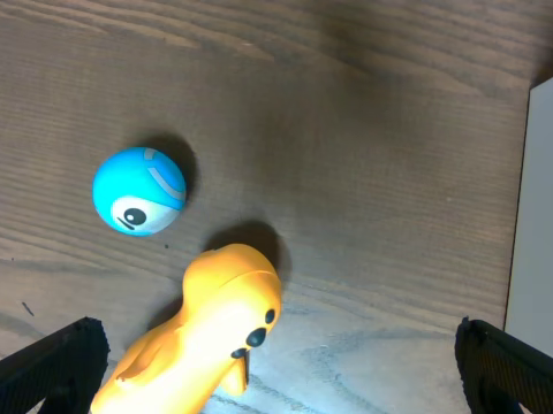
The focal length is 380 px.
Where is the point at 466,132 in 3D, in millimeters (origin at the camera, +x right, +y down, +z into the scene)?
(143, -56, 281)

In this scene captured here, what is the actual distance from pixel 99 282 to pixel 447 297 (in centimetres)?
26.0

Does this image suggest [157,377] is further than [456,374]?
No

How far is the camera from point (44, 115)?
0.948ft

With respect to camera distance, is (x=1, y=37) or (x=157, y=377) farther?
(x=1, y=37)

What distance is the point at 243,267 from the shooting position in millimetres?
223

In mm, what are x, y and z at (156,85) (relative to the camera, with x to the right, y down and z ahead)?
(-93, -94, 288)

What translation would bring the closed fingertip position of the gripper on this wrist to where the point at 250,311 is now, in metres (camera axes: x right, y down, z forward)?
(-0.014, 0.026, 0.118)

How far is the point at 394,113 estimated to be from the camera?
0.283m

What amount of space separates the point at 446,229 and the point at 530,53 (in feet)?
0.494

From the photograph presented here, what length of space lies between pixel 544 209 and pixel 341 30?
0.634 ft

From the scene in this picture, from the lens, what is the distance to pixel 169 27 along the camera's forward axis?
0.291 m

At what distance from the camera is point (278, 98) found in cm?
28.6

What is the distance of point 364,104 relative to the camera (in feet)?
0.932

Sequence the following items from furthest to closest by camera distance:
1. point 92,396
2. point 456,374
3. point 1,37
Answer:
1. point 1,37
2. point 456,374
3. point 92,396

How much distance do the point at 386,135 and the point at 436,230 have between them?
0.264 feet

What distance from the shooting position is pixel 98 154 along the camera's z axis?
286mm

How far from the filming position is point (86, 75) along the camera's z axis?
29.0 cm

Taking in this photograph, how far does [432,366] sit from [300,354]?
98mm

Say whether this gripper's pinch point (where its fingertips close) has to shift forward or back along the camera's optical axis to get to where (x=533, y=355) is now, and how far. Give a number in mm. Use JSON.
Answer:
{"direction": "back", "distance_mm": 26}

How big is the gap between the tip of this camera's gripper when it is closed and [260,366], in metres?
0.199

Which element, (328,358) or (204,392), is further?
(328,358)

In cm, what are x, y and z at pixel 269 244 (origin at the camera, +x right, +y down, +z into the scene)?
(-0.6, 2.8, 28.0)

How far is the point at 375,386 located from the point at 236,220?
160mm

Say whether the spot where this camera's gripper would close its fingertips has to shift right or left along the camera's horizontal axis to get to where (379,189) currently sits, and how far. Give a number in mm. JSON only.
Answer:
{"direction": "right", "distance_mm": 78}

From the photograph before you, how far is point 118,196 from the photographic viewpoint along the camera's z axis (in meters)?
0.225

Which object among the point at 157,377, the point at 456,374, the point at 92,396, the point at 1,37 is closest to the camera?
the point at 92,396
